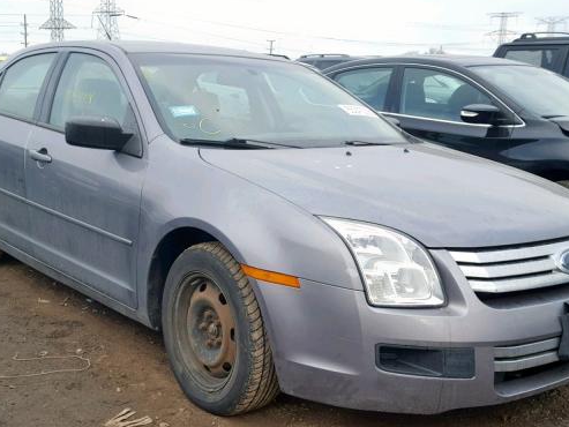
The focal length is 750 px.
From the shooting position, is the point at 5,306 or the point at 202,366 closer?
the point at 202,366

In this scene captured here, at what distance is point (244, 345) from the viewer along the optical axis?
2.92 metres

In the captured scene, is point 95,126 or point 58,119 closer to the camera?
point 95,126

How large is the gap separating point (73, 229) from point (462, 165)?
2.03 m

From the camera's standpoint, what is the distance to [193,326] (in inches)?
129

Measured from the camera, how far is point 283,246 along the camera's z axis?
280 centimetres

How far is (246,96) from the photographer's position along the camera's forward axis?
3.98m

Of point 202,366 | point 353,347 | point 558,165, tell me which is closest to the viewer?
point 353,347

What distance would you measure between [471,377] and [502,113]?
360cm

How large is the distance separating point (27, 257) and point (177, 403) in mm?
1739

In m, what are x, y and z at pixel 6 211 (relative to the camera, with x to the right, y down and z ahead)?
(-1.73, -0.01, 4.63)

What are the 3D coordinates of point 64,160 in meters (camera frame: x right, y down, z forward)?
(-1.18, -0.28, 3.99)

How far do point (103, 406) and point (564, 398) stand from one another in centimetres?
209

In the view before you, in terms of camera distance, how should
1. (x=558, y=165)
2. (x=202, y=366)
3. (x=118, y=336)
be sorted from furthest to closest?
1. (x=558, y=165)
2. (x=118, y=336)
3. (x=202, y=366)

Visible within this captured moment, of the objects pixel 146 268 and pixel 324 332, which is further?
pixel 146 268

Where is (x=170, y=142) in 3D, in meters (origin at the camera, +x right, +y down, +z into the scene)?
(-0.53, -0.33, 3.47)

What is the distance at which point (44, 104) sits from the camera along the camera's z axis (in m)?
4.41

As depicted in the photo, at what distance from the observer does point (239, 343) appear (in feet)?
9.65

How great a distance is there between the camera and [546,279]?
2.83 metres

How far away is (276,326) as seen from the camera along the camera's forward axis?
2.81 metres

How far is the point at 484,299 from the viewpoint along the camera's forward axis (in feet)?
8.81

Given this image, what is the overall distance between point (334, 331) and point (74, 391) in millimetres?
1364

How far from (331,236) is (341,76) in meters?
4.84
